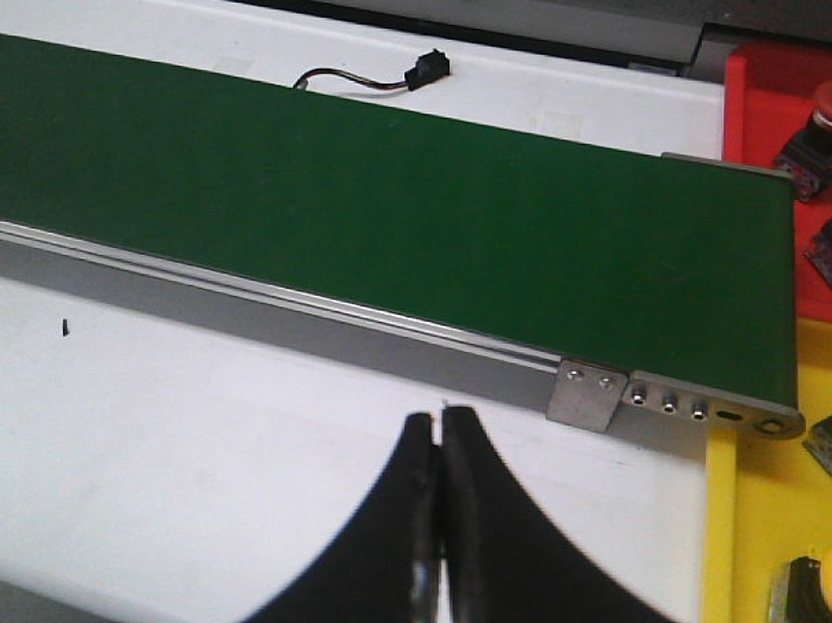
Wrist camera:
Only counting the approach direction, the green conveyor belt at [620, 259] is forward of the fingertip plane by 24.8 cm.
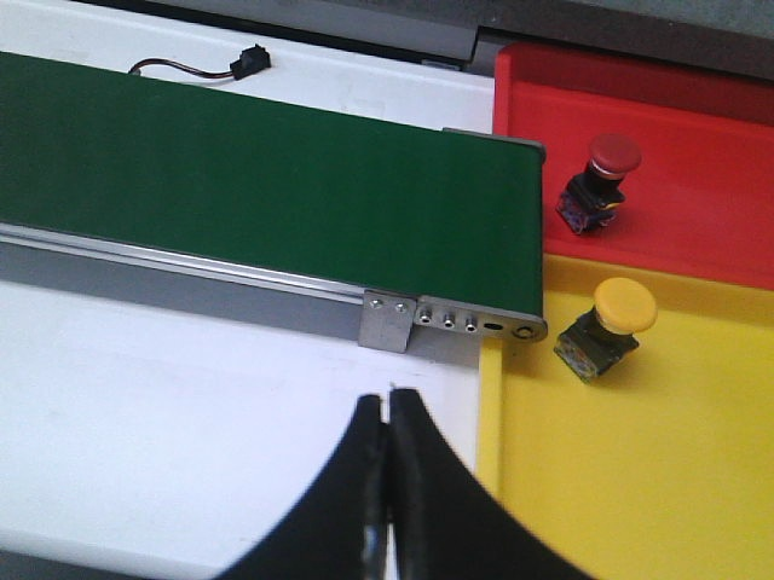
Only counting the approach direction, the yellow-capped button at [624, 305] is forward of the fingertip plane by 23.4 cm.
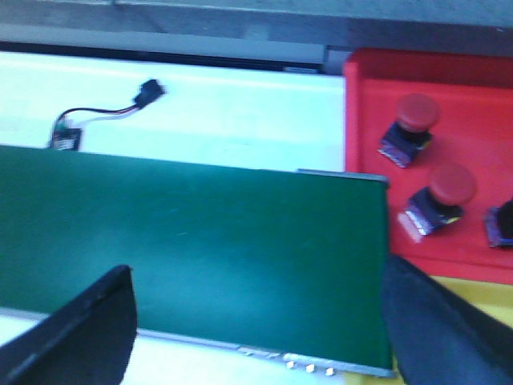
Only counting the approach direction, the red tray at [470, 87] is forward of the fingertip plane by 36.9 cm.
